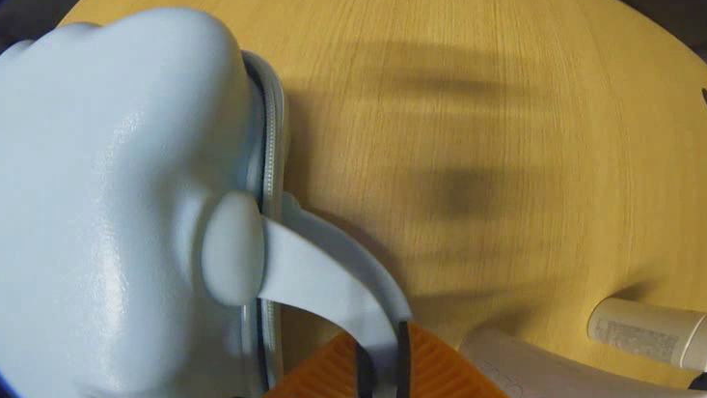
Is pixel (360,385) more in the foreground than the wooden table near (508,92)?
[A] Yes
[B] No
A
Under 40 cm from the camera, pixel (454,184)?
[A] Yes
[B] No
A
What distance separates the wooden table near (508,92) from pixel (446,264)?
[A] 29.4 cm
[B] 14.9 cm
B
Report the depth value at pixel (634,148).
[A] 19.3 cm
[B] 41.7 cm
A
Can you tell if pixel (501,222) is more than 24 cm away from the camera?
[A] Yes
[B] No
B
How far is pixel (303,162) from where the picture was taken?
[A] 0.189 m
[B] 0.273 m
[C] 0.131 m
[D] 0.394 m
A
